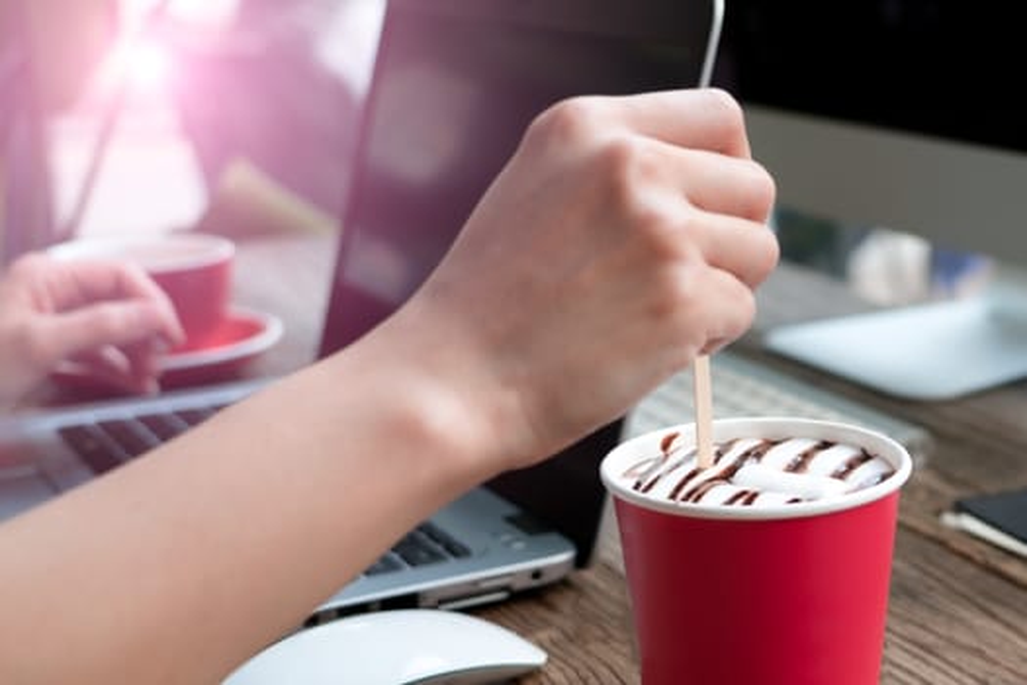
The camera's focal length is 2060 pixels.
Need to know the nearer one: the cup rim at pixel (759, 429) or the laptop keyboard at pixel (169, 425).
cup rim
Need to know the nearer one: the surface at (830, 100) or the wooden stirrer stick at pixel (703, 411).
wooden stirrer stick at pixel (703, 411)
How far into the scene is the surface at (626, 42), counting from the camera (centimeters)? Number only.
76.0
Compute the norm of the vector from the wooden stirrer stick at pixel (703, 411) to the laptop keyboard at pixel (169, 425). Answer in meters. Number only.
0.370
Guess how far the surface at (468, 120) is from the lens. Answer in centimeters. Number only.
84.9
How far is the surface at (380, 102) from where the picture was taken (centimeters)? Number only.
92.5
